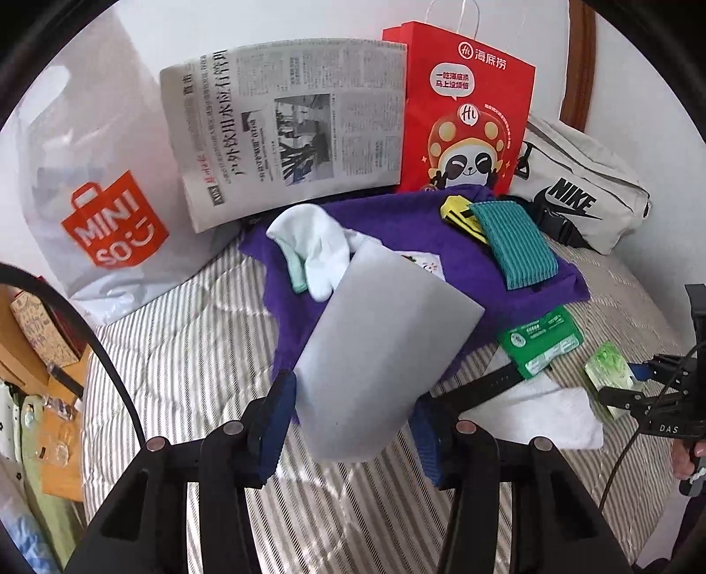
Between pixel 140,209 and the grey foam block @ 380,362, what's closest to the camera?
The grey foam block @ 380,362

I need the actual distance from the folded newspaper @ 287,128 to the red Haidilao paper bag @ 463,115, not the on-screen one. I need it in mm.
234 mm

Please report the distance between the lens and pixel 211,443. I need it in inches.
2.6 in

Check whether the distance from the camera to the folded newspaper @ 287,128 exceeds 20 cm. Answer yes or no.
Yes

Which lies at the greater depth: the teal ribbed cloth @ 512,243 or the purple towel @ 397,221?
The purple towel

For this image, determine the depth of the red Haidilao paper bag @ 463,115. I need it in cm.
27.4 cm

